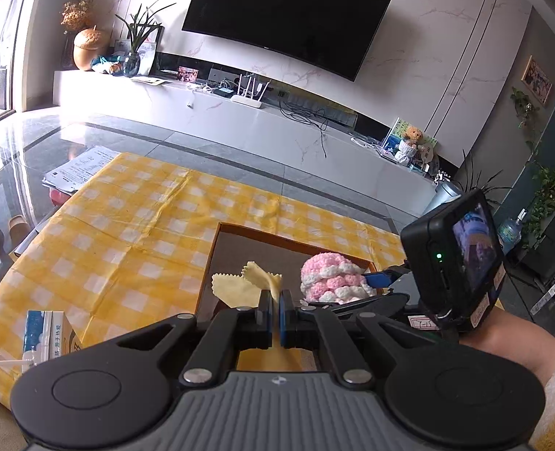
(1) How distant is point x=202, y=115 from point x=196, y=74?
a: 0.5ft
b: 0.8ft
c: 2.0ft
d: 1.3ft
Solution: d
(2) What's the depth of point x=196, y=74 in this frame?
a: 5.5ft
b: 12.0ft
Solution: a
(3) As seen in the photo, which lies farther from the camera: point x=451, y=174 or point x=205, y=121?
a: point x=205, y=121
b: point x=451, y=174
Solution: b
